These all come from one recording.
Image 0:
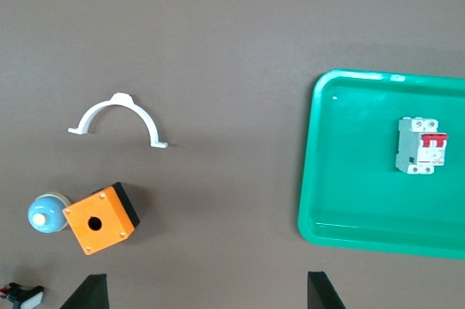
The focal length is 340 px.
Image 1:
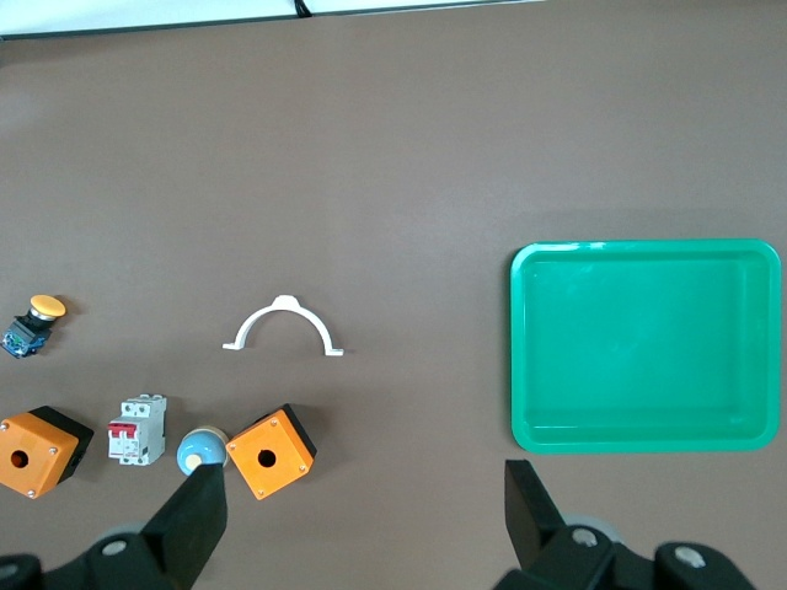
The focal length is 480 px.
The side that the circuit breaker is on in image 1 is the left.
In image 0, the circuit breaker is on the right.
